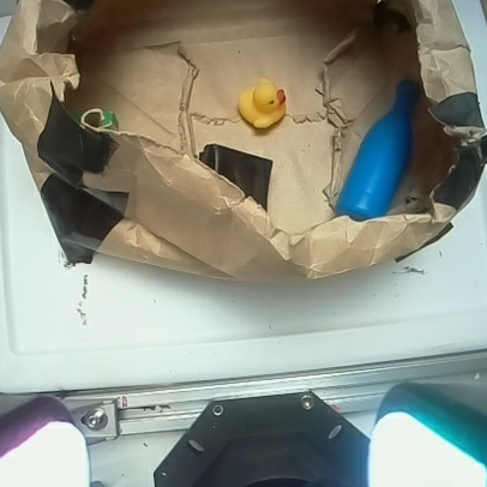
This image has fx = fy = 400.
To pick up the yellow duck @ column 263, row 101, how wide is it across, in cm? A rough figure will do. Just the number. 3
